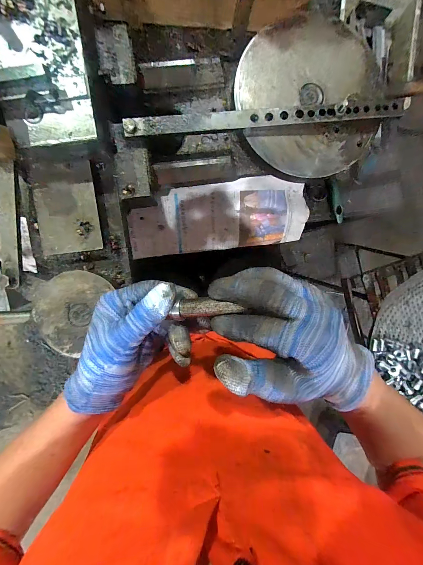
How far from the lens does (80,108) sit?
0.255 metres

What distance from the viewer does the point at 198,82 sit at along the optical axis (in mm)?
336

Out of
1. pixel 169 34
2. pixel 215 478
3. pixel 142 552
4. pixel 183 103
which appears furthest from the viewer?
pixel 169 34

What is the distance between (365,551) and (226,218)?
40.3cm

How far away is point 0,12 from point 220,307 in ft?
1.093

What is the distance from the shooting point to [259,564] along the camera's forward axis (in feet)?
0.468

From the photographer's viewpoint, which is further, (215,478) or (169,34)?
(169,34)

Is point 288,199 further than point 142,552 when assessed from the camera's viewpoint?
Yes

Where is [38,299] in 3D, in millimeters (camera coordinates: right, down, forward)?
(-195, 19, 295)

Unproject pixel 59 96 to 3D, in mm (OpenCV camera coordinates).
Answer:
(-145, -177, 249)

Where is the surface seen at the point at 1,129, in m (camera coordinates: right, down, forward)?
(-0.188, -0.137, 0.234)

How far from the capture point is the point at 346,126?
1.063ft

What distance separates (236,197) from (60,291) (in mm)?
294

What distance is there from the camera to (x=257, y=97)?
315 millimetres

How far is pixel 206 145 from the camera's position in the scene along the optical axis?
355 mm

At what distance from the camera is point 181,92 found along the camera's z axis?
0.343m

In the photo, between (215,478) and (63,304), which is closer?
(215,478)

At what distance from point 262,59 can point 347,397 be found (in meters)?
0.373

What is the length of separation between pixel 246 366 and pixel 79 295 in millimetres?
213

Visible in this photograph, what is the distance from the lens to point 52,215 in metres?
0.296

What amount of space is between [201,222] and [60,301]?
0.810ft

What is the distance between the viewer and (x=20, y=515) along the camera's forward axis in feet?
0.796

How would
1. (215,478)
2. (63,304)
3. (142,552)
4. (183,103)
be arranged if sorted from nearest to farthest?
1. (142,552)
2. (215,478)
3. (63,304)
4. (183,103)
